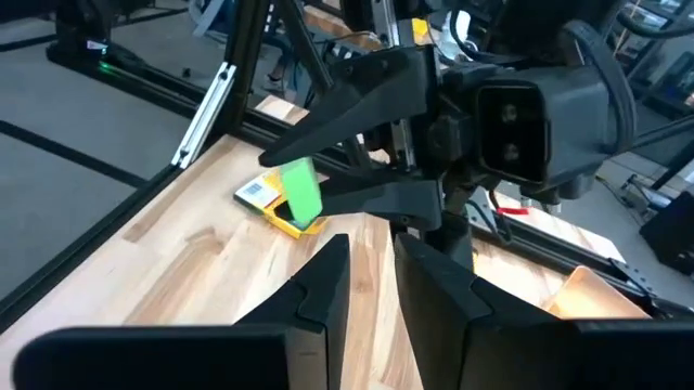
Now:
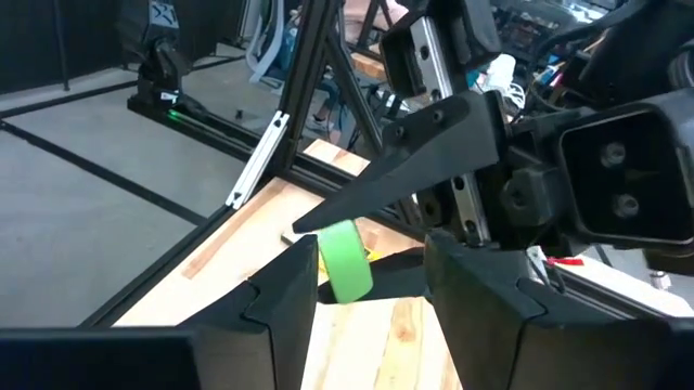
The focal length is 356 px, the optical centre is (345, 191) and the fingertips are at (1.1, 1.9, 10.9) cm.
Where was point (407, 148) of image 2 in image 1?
[355, 88]
